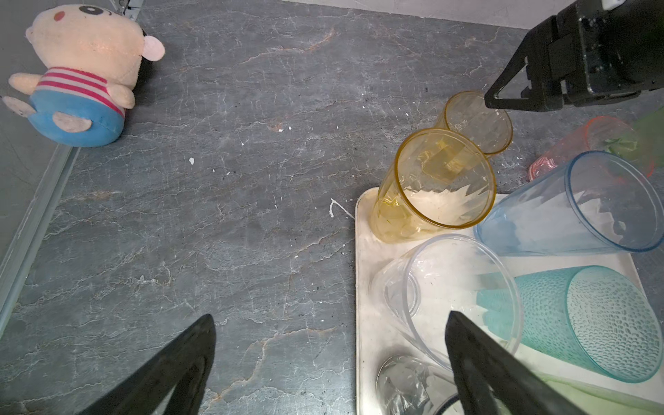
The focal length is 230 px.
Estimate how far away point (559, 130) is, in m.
0.40
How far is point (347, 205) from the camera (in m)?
0.32
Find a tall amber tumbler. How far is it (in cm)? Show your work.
Location: (409, 211)
Edges: (414, 133), (440, 233)
Size in the image = √((440 - 414)² + (233 - 133)²) = 103 px
Real size ≈ 7.9 cm
Distance from the camera = focal length × real size / size in the image = 230 × 7.9 / 103 = 17.6 cm
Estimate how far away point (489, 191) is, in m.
0.19
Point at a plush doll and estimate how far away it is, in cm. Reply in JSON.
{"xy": [91, 45], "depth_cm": 27.6}
